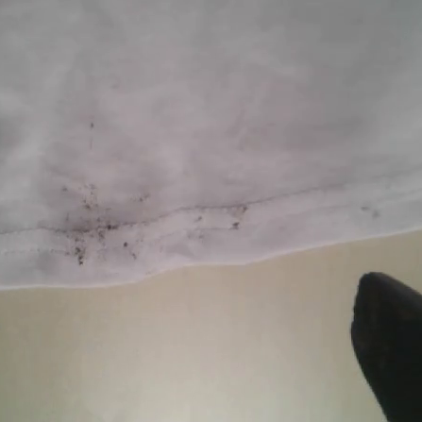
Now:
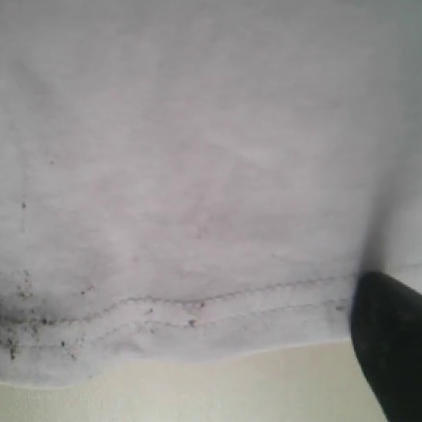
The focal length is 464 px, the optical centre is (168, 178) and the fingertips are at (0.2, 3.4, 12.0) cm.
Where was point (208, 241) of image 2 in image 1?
[248, 152]
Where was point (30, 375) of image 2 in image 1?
[97, 275]
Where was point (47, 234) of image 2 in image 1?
[111, 150]
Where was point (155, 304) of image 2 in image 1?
[203, 212]
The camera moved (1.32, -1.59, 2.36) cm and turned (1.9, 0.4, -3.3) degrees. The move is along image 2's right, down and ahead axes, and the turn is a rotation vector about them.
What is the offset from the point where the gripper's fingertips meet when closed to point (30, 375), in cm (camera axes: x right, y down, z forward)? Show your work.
Same point in image 1: (97, 275)
Lens distortion: small
With the camera's turn undone = (97, 275) rotated by (-1.9, -0.4, 3.3) degrees = (87, 287)
Parallax in y = 287 − 375 = -88 px
Pixels from centre = 287 − 178 = 109 px
Depth = (focal length × move down − pixels from centre × move ahead) ÷ parallax = (464 × (-1.59) − 109 × 2.36) ÷ (-88) = (-737.76 − 257.24) ÷ (-88) = -995 ÷ (-88) = 11.3 cm
Right of the camera = (x − centre x) × depth ÷ focal length = (30 − 168) × 11.3 ÷ 464 = -3.4 cm
Down from the camera = (y − centre y) × depth ÷ focal length = (375 − 178) × 11.3 ÷ 464 = 4.8 cm
From the fingertips = (right, down, depth) − fingertips = (-3.4, 4.8, 11.3) − (0.2, 3.4, 12.0) = (-3.6, 1.4, -0.7) cm
Is that point where the fingertips would close? maybe
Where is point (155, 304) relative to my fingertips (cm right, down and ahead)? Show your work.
Same point in image 1: (203, 212)
Lens distortion: small
With the camera's turn undone = (203, 212) rotated by (-1.9, -0.4, 3.3) degrees = (197, 229)
Parallax in y = 229 − 304 = -75 px
Pixels from centre = 229 − 178 = 51 px
Depth = (focal length × move down − pixels from centre × move ahead) ÷ parallax = (464 × (-1.59) − 51 × 2.36) ÷ (-75) = (-737.76 − 120.36) ÷ (-75) = -858.12 ÷ (-75) = 11.4 cm
Right of the camera = (x − centre x) × depth ÷ focal length = (155 − 168) × 11.4 ÷ 464 = -0.3 cm
Down from the camera = (y − centre y) × depth ÷ focal length = (304 − 178) × 11.4 ÷ 464 = 3.1 cm
From the fingertips = (right, down, depth) − fingertips = (-0.3, 3.1, 11.4) − (0.2, 3.4, 12.0) = (-0.5, -0.3, -0.6) cm
Is that point where the fingertips would close? yes
